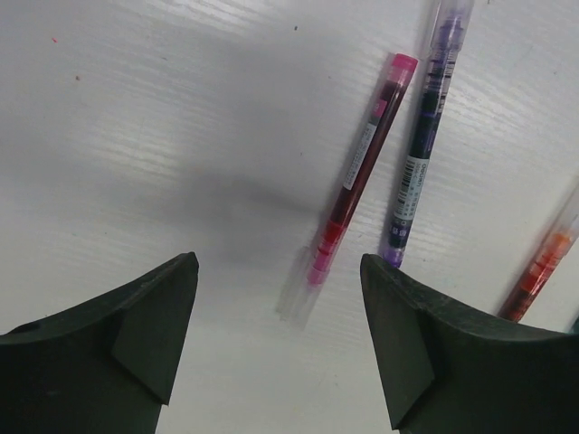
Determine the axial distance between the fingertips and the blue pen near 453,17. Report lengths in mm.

67 millimeters

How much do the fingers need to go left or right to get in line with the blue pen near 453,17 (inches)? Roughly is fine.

right by 3 inches

